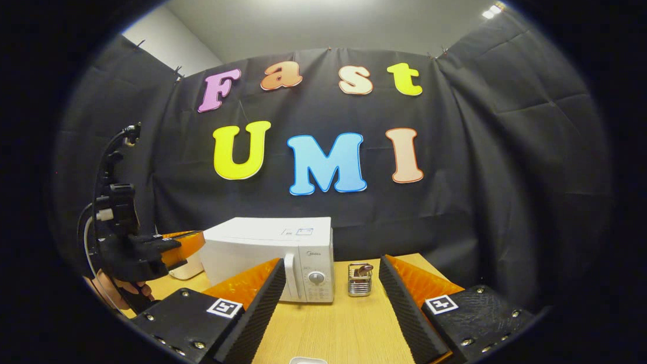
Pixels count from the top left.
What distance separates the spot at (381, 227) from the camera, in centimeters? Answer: 79.0
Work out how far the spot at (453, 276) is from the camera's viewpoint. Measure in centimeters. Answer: 66.7
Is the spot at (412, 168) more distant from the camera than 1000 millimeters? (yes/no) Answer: No
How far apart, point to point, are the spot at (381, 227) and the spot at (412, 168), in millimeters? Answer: 342
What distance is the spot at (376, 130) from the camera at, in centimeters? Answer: 82.9
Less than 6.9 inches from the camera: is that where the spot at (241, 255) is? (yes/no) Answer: No
